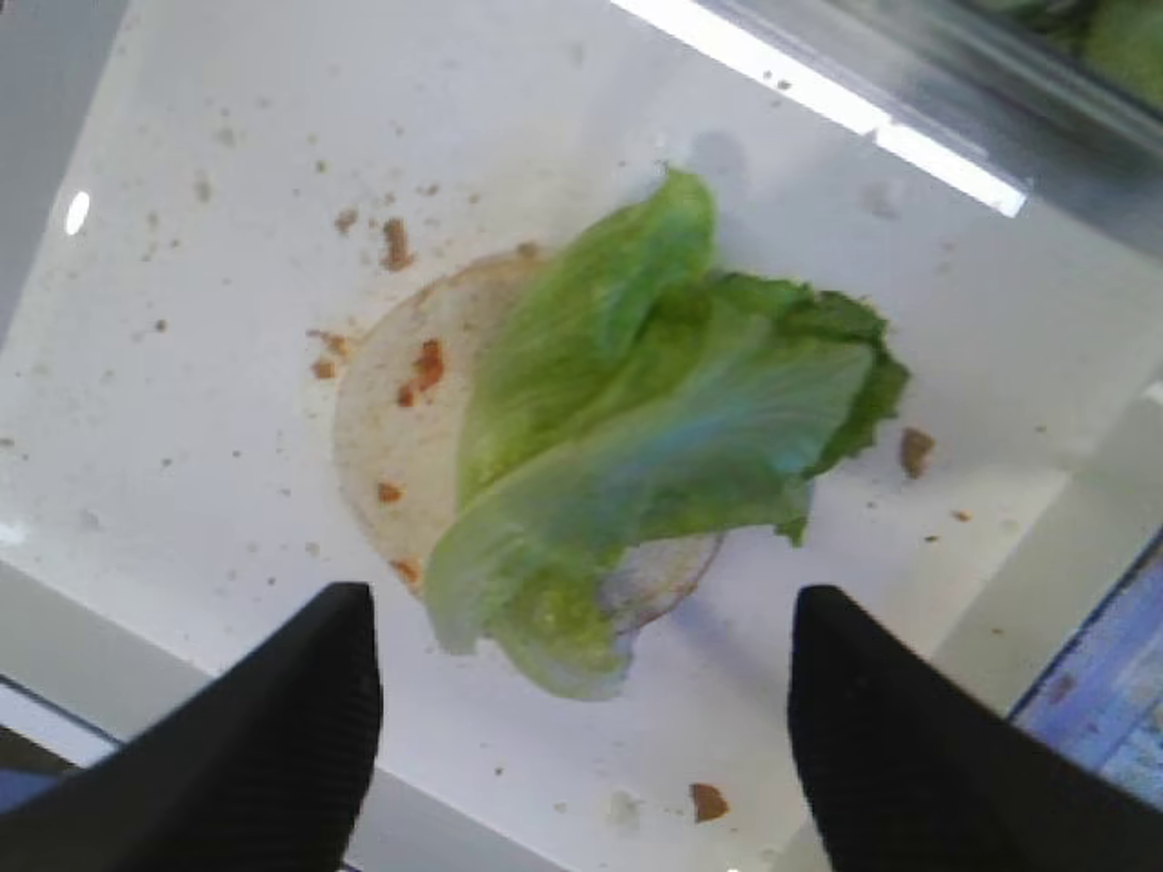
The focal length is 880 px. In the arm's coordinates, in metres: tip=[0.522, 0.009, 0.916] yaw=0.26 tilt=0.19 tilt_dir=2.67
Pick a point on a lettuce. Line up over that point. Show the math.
Lettuce: at (664, 398)
Where the gripper would land: (624, 506)
Gap right in the picture ≈ 0.007 m
Gap up in the picture ≈ 0.023 m
Picture right, in the arm's axes = (cos(yaw), sin(yaw)) = (cos(0.26), sin(0.26)) = (0.966, 0.257)
Picture up, in the arm's axes = (-sin(yaw), cos(yaw)) = (-0.257, 0.966)
Move = gap right × picture right + gap up × picture up = 0.007 × (0.966, 0.257) + 0.023 × (-0.257, 0.966) = (0.001, 0.024) m
Target = tip + move = (0.522, 0.009) + (0.001, 0.024) = (0.523, 0.033) m
Length of the move = √(0.001² + 0.024²) = 0.024 m
Lined up before the move (within 0.02 m)? 0.024 ≥ 0.02, so no
